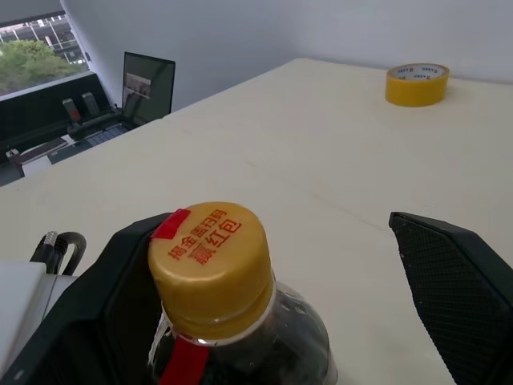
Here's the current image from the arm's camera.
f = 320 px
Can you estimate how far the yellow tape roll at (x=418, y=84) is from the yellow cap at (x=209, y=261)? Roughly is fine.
Around 0.51 meters, point to point.
